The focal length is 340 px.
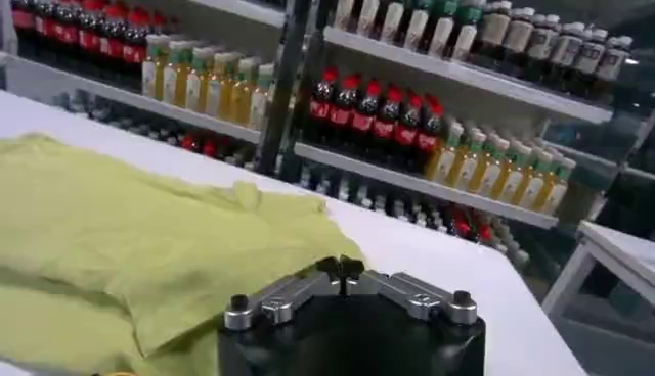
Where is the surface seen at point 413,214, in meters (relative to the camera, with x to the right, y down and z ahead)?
(0.296, 0.070, 1.221)

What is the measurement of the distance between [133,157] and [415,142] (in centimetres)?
81.0

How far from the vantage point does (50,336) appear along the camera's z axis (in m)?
0.231

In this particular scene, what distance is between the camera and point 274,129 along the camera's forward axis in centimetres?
99.1

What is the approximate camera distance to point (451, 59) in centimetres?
101.6

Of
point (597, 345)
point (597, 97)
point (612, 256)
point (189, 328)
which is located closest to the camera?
point (189, 328)

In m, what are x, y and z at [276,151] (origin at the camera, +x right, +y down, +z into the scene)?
(-0.163, -0.127, 1.012)

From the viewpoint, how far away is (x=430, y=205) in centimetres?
131.2

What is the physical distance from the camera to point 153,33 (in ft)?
3.568

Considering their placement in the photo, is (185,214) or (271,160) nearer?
(185,214)

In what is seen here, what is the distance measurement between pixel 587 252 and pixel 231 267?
3.266 feet

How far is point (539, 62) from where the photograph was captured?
1001 mm

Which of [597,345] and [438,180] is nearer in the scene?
[438,180]

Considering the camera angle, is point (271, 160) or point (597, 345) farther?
point (597, 345)

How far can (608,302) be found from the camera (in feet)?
6.607

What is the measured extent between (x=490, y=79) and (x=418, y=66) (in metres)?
0.214

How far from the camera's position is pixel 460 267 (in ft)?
1.627

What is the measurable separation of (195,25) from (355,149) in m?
0.805

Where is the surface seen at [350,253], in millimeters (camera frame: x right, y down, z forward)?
(24, 76, 433)

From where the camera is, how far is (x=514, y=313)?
16.78 inches

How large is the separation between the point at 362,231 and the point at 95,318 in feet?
1.140

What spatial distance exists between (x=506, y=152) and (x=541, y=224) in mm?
267

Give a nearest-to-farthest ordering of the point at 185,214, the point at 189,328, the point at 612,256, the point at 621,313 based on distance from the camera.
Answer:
the point at 189,328, the point at 185,214, the point at 612,256, the point at 621,313
